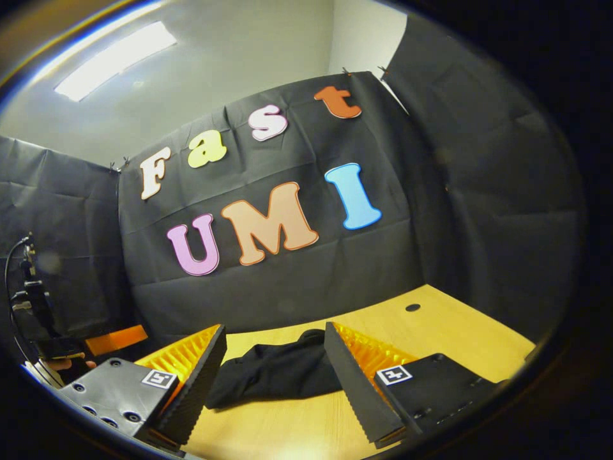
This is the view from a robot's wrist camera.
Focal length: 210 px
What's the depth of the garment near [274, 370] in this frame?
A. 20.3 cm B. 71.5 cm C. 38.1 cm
C
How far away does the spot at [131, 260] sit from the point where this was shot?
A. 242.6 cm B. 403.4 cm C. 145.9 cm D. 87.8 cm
D
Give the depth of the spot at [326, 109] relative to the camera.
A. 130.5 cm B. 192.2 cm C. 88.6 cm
C
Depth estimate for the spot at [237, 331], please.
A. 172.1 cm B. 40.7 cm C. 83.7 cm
C
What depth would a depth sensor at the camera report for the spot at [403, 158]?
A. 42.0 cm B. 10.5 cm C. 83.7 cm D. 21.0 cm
C
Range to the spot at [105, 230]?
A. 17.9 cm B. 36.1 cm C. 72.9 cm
C
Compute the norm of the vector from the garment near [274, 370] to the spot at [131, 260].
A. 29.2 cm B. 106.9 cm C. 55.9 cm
B
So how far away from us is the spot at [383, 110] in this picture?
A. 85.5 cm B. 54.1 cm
A
